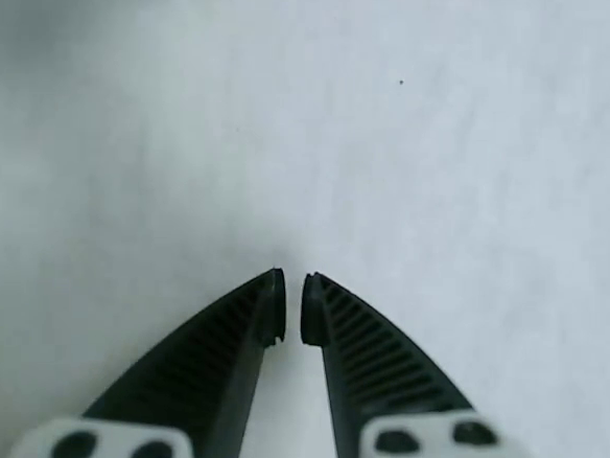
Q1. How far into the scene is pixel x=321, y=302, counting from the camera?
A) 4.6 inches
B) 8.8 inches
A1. A

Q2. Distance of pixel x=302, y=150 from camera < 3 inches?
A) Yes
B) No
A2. B

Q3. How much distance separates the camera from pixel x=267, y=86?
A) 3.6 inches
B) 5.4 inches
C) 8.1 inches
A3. B

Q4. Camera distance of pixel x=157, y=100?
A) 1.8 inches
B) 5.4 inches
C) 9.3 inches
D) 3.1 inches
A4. B

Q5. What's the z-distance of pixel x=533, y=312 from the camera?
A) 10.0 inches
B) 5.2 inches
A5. B

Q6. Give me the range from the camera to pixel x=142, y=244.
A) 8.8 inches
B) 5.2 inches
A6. B

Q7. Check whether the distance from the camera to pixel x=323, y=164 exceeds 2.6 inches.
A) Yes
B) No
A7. A

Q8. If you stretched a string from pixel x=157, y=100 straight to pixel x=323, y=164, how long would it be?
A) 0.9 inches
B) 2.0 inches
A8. B

